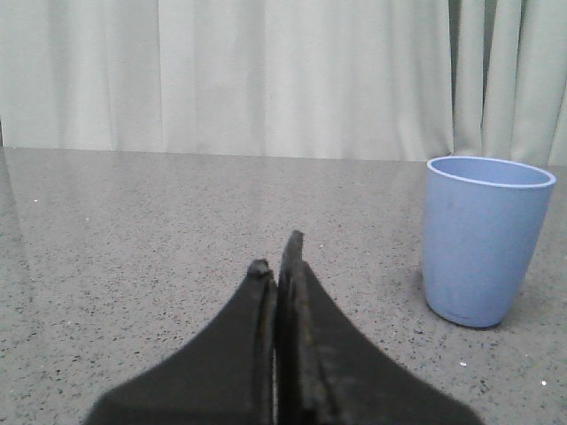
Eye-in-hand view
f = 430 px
<question>Along whichever side is longest, how long is the cup? Answer in a sentence.</question>
<answer>End to end, the cup spans about 12.1 cm.</answer>
